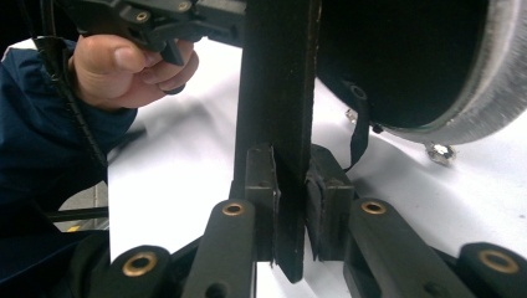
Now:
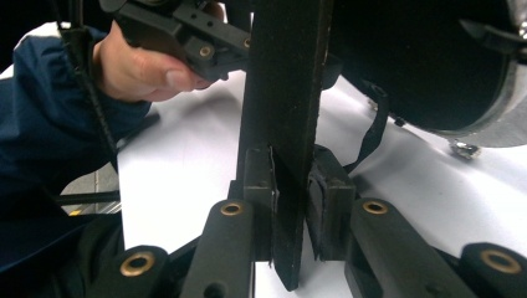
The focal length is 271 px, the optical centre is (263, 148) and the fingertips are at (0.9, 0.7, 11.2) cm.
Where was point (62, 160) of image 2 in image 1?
[51, 169]
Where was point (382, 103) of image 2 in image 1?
[362, 106]
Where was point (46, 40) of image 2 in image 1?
[26, 52]
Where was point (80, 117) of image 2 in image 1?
[61, 125]
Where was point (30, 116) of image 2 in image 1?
[13, 123]
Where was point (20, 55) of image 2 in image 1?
[6, 67]
